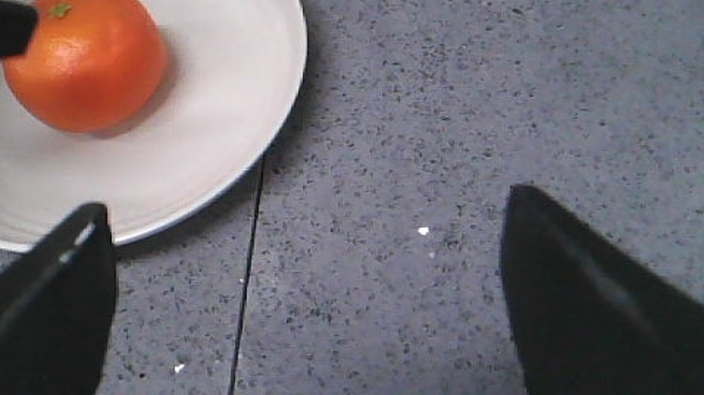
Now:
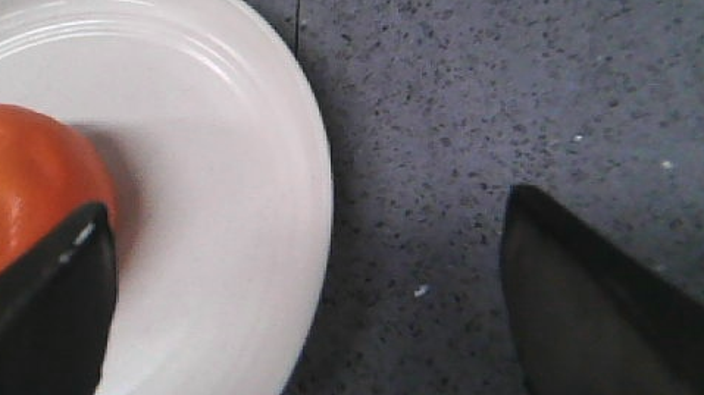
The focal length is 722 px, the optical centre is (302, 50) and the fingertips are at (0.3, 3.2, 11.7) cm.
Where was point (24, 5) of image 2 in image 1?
out of view
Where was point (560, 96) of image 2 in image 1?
[456, 23]
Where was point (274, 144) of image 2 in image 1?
[269, 35]
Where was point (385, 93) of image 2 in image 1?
[344, 16]
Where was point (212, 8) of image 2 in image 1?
out of view
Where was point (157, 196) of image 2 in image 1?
[188, 66]
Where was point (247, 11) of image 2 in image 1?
out of view
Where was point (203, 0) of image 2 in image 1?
out of view
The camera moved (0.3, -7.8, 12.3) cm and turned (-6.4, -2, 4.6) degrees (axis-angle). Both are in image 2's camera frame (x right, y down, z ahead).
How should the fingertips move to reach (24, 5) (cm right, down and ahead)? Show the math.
Match in image 1: out of view, so can't triangulate
Depth by eye ≈ 28.2 cm
Right of the camera = (x - centre x) × depth / focal length = (24 - 302) × 28.2 / 722 = -10.9 cm
Down from the camera = (y - centre y) × depth / focal length = (5 - 50) × 28.2 / 722 = -1.8 cm
Offset = (right, down, depth) - fingertips = (-10.9, -1.8, 28.2) - (0.3, 3.2, 11.7) = (-11.2, -5.0, 16.5) cm
Would closing now pinch that exact spot? no
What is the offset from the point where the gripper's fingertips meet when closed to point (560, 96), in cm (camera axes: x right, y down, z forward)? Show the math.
Match in image 1: (456, 23)
Lens distortion: small
With the camera's turn undone = (456, 23) rotated by (6.4, 2, -4.6) degrees = (478, -73)
Disparity in y = -73 - 96 = -169 px
Pixels from centre = -73 - 50 = -123 px
Depth = (focal length × move down - pixels from centre × move ahead) / disparity = (722 × (-7.8) - (-123) × 12.3) / (-169) = (-5631.6 - (-1512.9)) / (-169) = -4118.7 / (-169) = 24.4 cm
Right of the camera = (x - centre x) × depth / focal length = (560 - 302) × 24.4 / 722 = 8.7 cm
Down from the camera = (y - centre y) × depth / focal length = (96 - 50) × 24.4 / 722 = 1.6 cm
Offset = (right, down, depth) - fingertips = (8.7, 1.6, 24.4) - (0.3, 3.2, 11.7) = (8.4, -1.6, 12.7) cm
Would closing now pinch that exact spot? no
